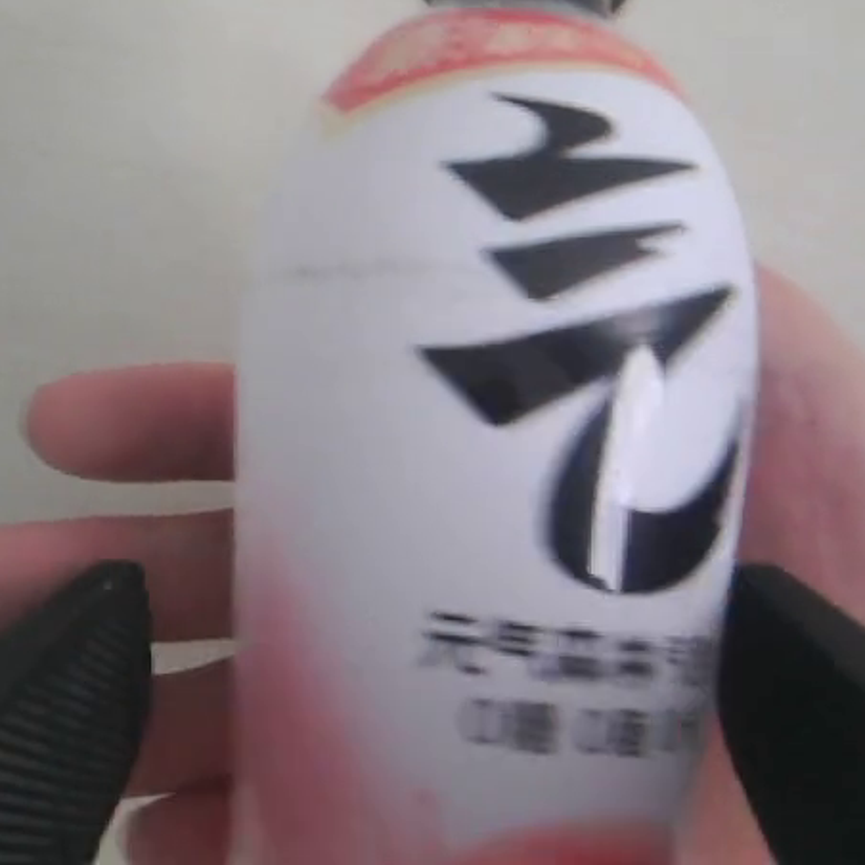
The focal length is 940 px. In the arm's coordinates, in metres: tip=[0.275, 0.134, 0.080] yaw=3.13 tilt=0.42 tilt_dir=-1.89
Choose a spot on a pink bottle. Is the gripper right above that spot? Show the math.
Pink bottle: pixel (496, 427)
Where the gripper would land: (446, 633)
Offset right in the image ≈ 0.000 m
Offset up in the image ≈ 0.027 m
Image right, in the arm's axes = (cos(yaw), sin(yaw)) = (cos(3.13), sin(3.13)) = (-1.000, 0.012)
Image up, in the arm's axes = (-sin(yaw), cos(yaw)) = (-0.012, -1.000)
Move = offset right · image right + offset up · image up = 0.000 · (-1.000, 0.012) + 0.027 · (-0.012, -1.000) = (0.000, -0.027) m
Goal = tip + move = (0.275, 0.134) + (0.000, -0.027) = (0.275, 0.107) m
Distance to move = √(0.000² + (-0.027)²) = 0.027 m
Lined up (within 0.02 m)? 0.027 ≥ 0.02, so no
